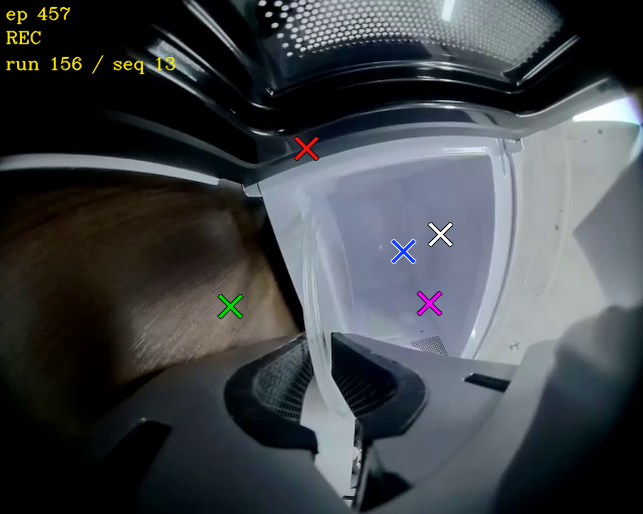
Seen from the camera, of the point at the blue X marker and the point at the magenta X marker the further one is the point at the blue X marker.
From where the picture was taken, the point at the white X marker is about 0.237 m away.
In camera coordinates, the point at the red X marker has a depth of 0.074 m.
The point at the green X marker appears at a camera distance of 0.094 m.
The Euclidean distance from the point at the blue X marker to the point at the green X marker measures 0.384 m.
